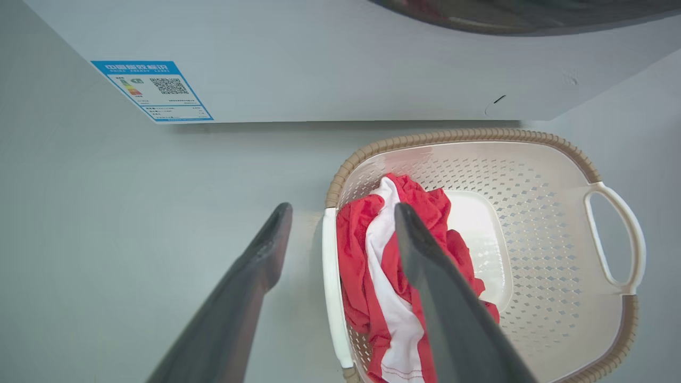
* **front-most of point <548, 139>, point <84, 247>:** Point <548, 139>
* **point <582, 172> depth estimate:** 9.6 inches
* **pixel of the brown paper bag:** Brown paper bag not visible
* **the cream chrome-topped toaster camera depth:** No cream chrome-topped toaster in this image
* **energy label in view:** Yes
